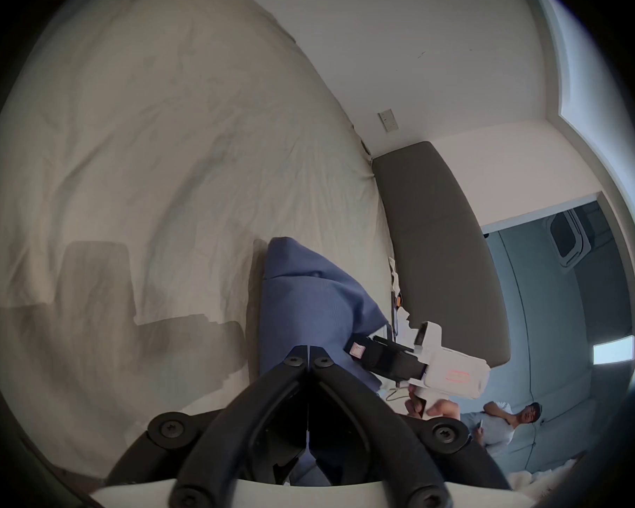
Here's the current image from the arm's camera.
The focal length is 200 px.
How far is the spot at pixel <184, 212> located from the spot at pixel <206, 263>? Use millimetres. No need to be exact. Digits only.
44
What distance separates the spot at pixel <161, 225> from the camera? Use millimetres. No need to be exact. Digits only.
110
Assess if the spot at pixel <184, 212> is at a larger distance from the camera than the spot at pixel <425, 263>. (yes/no)
No.
Work out how far the spot at pixel <419, 103> is from the camera's viewpoint. Use millimetres. No need to be exact. Digits only.
1000
